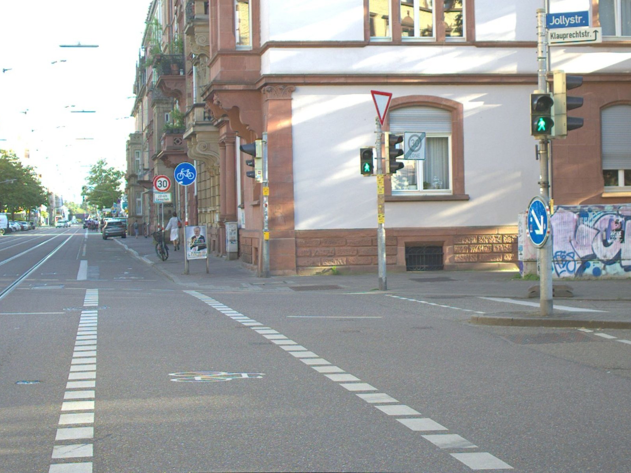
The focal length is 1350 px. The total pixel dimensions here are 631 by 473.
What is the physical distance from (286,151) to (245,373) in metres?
20.2

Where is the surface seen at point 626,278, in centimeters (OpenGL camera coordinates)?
(675, -90, -2951)

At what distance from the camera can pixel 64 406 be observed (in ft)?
35.1

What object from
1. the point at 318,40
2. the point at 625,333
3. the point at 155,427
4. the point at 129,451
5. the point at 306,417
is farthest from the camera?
the point at 318,40

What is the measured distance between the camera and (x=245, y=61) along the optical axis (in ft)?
113

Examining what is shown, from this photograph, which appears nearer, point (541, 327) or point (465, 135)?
point (541, 327)

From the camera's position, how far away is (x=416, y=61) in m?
33.4

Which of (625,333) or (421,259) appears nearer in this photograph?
(625,333)

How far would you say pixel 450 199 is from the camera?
1319 inches

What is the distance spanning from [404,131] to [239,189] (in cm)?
1238

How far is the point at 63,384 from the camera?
12031mm

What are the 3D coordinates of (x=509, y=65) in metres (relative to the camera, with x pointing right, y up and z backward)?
(4.83, 4.23, -33.75)

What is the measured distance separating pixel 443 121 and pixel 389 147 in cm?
155

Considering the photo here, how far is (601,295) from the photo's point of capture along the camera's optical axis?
26.0 m

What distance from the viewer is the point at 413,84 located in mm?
33332

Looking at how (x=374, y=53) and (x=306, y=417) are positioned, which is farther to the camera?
(x=374, y=53)

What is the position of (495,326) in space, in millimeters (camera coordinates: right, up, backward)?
(2335, -1163, -17551)

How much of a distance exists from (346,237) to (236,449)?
2457cm

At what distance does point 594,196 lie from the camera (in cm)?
3394

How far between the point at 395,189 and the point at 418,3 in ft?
40.8

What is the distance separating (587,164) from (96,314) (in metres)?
16.9

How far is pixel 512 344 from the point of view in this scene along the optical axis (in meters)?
15.4

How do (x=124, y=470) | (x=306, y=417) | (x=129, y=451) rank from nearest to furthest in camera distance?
(x=124, y=470), (x=129, y=451), (x=306, y=417)
